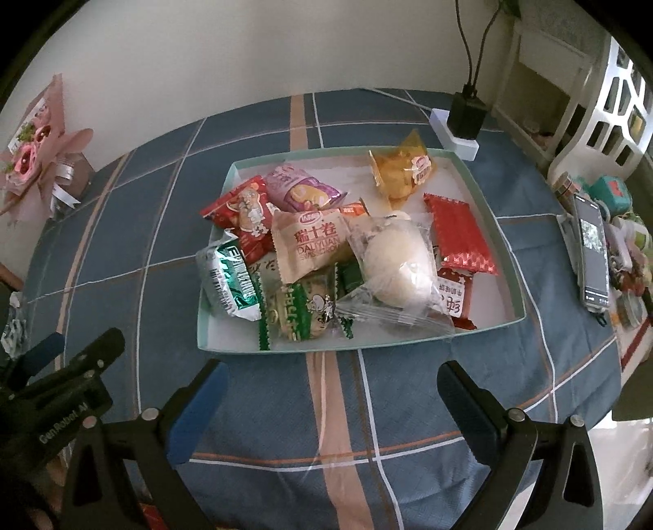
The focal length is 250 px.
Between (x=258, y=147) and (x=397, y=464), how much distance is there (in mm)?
419

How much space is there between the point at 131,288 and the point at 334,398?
26.8 cm

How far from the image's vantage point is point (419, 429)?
0.558 feet

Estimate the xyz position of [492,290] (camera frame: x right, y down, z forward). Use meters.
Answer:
(0.161, 0.004, 0.213)

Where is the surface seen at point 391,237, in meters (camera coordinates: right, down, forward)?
(0.041, -0.033, 0.161)

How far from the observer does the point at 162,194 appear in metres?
0.30

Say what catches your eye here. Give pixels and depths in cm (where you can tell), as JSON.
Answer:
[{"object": "snacks", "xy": [327, 253], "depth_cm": 18.9}, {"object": "plaid tabletop", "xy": [123, 228], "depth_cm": 28.3}, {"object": "tray", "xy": [506, 261], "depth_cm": 20.2}, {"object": "phone", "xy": [592, 253]}]

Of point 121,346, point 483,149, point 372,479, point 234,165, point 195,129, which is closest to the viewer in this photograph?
point 121,346

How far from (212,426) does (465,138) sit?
0.46 meters

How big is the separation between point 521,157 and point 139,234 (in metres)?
0.64

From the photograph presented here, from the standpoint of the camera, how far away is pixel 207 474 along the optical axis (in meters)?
0.15

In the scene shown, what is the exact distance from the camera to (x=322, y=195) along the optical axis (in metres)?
0.23

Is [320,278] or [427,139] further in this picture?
[427,139]

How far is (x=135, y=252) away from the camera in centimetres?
26.1

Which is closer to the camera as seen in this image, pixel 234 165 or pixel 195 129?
pixel 234 165

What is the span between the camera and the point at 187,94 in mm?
339

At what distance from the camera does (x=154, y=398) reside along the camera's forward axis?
186mm

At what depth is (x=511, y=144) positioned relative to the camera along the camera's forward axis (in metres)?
0.33
